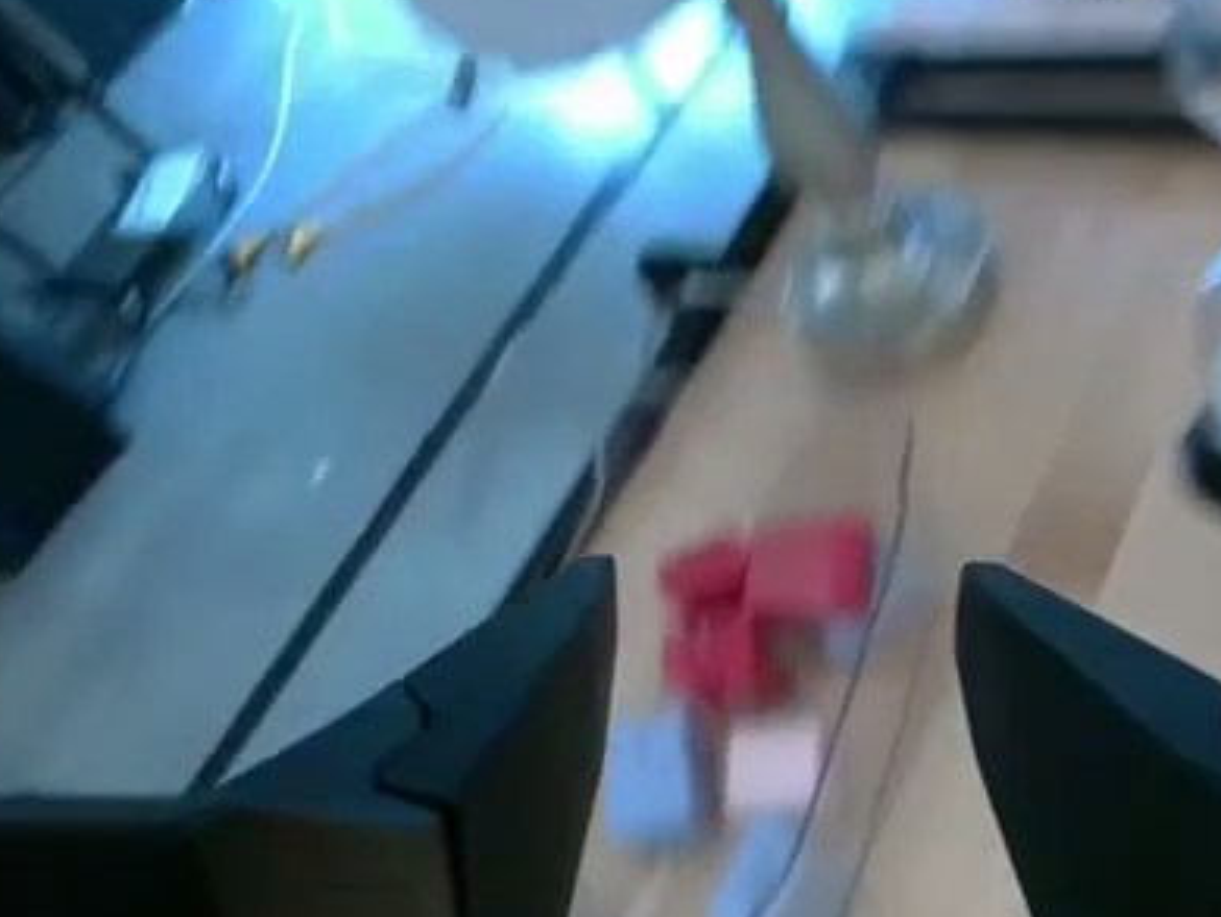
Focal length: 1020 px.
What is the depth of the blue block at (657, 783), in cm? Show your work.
Actual size ≈ 5.8 cm
Edges: (657, 718), (657, 846)
Apparent size = 846 - 718 = 128 px
Distance = focal length * actual size / apparent size = 1020 * 5.8 / 128 = 46.2 cm
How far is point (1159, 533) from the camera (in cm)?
46.8
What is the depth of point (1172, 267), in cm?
54.7
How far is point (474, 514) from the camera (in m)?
1.94
